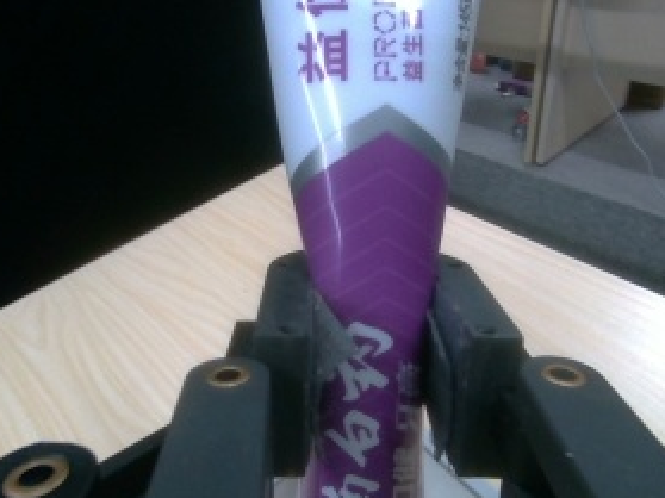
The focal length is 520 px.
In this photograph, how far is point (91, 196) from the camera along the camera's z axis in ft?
1.826

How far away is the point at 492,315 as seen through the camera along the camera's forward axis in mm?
79

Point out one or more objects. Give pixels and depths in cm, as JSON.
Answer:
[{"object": "tube", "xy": [373, 196], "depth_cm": 8.2}]

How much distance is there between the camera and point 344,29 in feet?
0.257

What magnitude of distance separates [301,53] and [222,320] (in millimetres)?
352

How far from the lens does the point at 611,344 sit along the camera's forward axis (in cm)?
35.5

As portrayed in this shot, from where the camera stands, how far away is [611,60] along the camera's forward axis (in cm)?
146.2

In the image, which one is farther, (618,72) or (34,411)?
(618,72)

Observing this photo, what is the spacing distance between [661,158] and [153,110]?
5.502 ft

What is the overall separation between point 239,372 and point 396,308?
0.027 meters

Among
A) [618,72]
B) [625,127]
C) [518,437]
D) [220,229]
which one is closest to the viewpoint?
[518,437]

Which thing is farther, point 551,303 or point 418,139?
point 551,303

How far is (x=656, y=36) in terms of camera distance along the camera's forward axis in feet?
4.441

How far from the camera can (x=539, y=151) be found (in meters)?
1.700

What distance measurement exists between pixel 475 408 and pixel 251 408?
1.31 inches

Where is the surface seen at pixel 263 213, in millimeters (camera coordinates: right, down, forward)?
(-71, -36, 527)

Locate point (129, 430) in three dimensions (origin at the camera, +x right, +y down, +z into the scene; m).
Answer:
(-0.136, 0.122, 0.340)

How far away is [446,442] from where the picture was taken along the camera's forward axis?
0.258 ft
